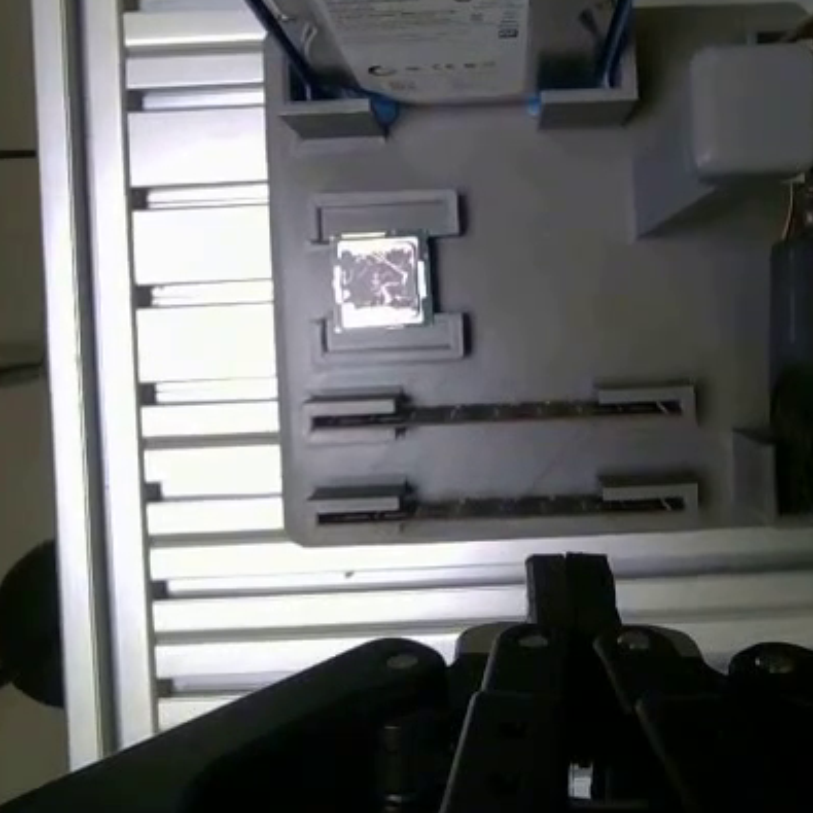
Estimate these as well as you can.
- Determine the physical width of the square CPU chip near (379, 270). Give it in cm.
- It measures about 3.5 centimetres.
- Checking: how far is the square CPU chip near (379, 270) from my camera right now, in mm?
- 308 millimetres from the camera.
